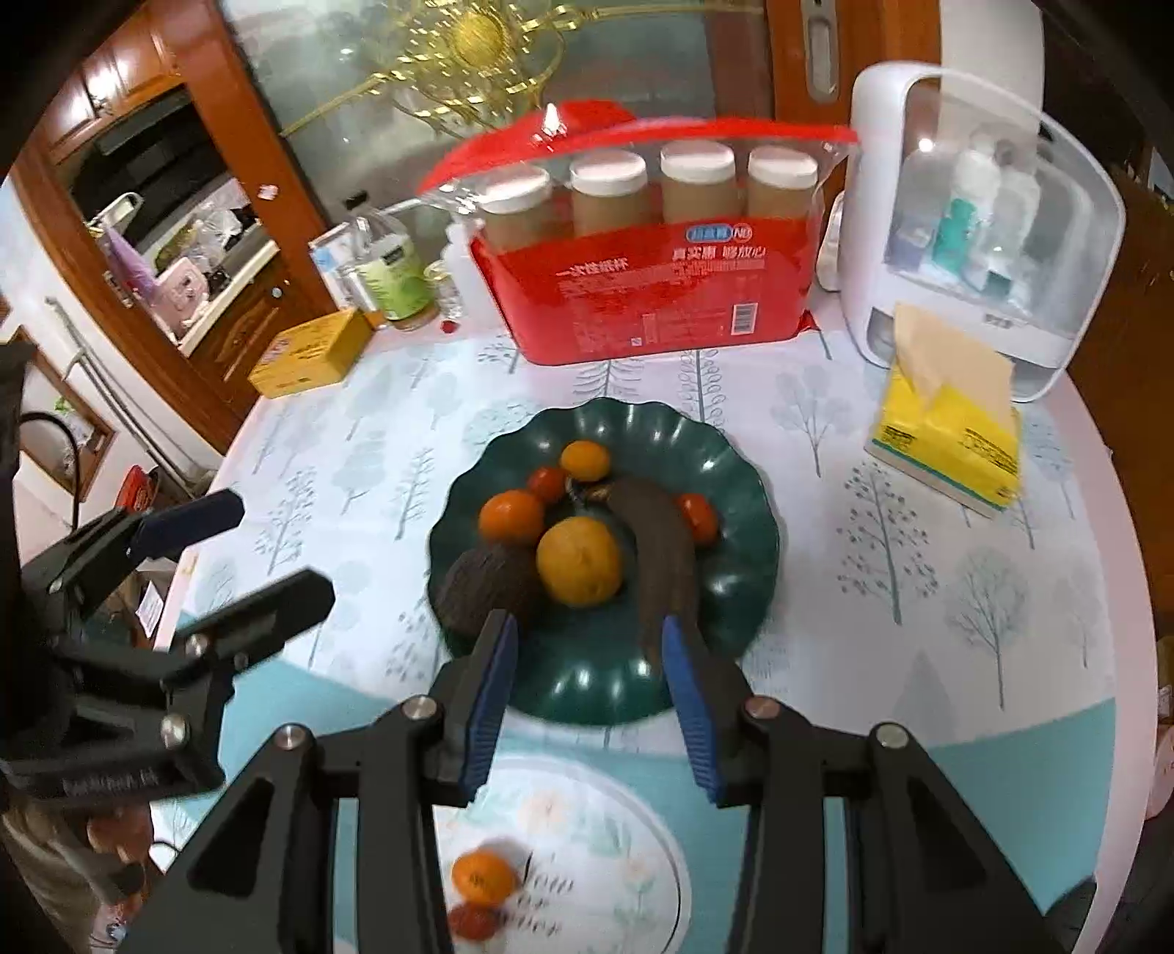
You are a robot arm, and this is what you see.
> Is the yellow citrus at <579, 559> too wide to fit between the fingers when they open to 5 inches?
no
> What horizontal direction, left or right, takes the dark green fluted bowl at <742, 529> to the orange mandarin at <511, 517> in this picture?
left
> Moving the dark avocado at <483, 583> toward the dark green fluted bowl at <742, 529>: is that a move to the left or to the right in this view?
right
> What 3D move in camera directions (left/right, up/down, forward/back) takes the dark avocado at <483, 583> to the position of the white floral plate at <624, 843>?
3.3 inches to the right, then 6.3 inches down, then 1.7 inches back
